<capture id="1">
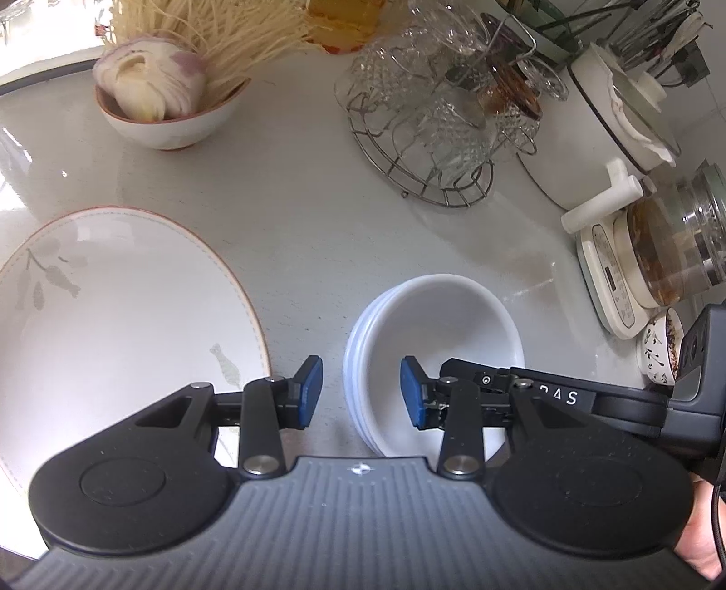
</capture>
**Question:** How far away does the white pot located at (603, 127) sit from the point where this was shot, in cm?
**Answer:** 27.1 cm

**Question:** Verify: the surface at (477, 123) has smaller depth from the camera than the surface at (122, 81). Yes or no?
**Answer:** no

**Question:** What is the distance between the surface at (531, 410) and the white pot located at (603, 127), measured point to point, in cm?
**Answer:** 35.1 cm

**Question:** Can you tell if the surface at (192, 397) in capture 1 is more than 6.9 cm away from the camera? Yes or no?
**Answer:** yes

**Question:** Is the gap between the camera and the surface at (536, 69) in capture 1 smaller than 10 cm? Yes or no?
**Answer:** no

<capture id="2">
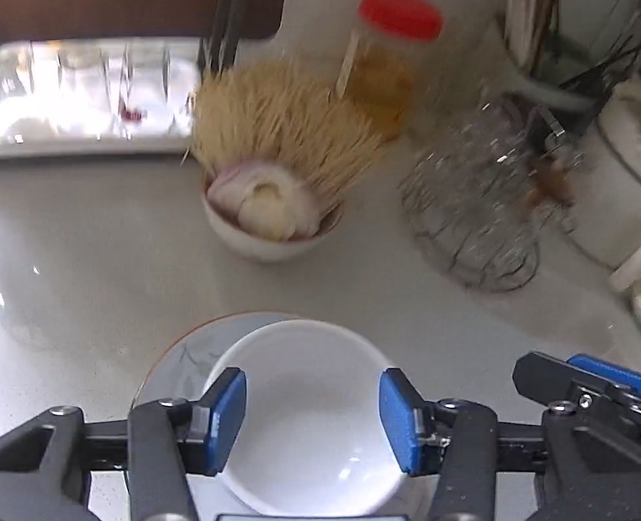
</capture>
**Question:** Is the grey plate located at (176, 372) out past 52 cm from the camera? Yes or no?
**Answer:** no

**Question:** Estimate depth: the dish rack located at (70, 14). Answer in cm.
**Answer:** 37.9 cm

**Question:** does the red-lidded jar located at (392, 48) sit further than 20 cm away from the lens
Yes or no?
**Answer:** yes

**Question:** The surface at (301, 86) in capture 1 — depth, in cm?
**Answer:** 29.2 cm

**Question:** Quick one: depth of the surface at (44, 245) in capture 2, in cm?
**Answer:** 38.2 cm

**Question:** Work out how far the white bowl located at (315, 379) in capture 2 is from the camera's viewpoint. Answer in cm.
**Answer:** 30.9 cm

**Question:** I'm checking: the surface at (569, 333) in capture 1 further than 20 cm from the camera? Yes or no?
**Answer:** yes

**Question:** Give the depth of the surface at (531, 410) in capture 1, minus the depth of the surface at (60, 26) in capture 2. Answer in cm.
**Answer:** -30.5 cm

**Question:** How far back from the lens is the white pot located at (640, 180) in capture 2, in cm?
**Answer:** 47.7 cm

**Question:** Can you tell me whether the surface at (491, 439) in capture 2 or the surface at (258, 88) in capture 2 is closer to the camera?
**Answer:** the surface at (491, 439) in capture 2

